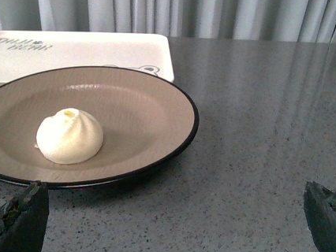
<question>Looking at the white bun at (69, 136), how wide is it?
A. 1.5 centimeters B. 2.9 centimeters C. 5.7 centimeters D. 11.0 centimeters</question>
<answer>C</answer>
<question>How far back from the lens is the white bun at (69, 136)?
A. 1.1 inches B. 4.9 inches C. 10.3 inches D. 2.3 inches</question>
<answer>C</answer>
